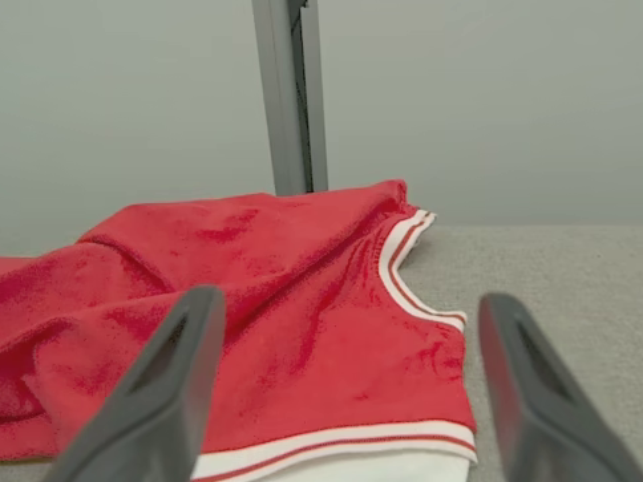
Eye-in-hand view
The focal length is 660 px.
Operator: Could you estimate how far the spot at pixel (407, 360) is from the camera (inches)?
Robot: 12.2
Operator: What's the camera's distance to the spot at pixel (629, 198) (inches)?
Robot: 28.3
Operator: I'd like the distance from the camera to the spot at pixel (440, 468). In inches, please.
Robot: 10.0
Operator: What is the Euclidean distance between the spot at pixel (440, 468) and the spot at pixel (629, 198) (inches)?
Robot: 22.4
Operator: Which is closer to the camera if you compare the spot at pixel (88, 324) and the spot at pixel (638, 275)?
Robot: spot at pixel (88, 324)
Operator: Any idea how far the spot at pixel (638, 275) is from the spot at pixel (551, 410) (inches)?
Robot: 13.7
